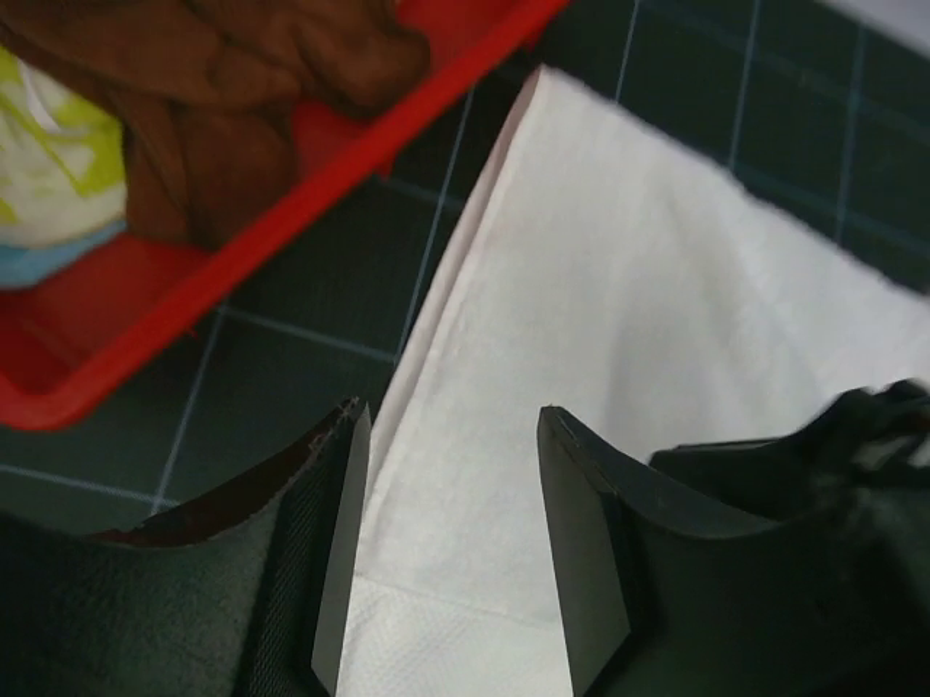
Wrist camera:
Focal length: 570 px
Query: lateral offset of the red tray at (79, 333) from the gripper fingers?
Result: 197 millimeters to the left
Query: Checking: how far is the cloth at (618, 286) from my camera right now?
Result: approx. 393 millimeters
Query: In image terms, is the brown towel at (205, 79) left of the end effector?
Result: yep
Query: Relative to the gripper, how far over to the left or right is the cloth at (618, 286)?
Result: 110 millimeters to the right
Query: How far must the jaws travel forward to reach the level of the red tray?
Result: approx. 115 millimeters
